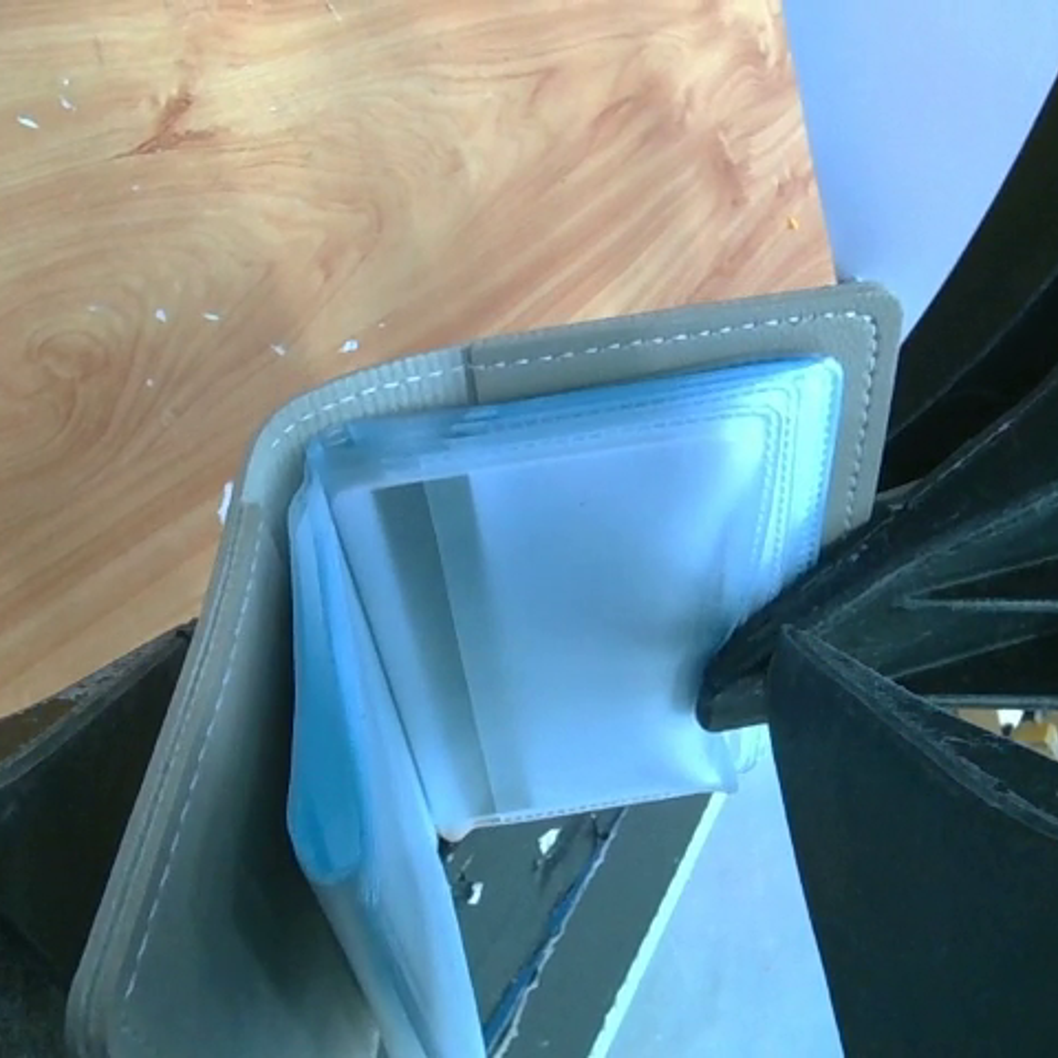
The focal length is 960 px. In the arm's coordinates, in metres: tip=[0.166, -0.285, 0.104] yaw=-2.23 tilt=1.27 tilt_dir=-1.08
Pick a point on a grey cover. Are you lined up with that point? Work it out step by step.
Grey cover: pixel (212, 975)
Where the gripper would land if lowered vertically: (490, 649)
Error right in the picture ≈ -0.060 m
Error up in the picture ≈ -0.034 m
Picture right, in the arm's axes = (cos(yaw), sin(yaw)) = (cos(-2.23), sin(-2.23)) = (-0.612, -0.790)
Picture up, in the arm's axes = (-sin(yaw), cos(yaw)) = (0.790, -0.612)
Move = error right * picture right + error up * picture up = -0.060 * (-0.612, -0.790) + (-0.034) * (0.790, -0.612) = (0.010, 0.068) m
New position = tip + move = (0.166, -0.285) + (0.010, 0.068) = (0.176, -0.217) m
Distance to move = sqrt(0.010^2 + 0.068^2) = 0.069 m
Lined up (within 0.02 m)? 0.069 >= 0.02, so no
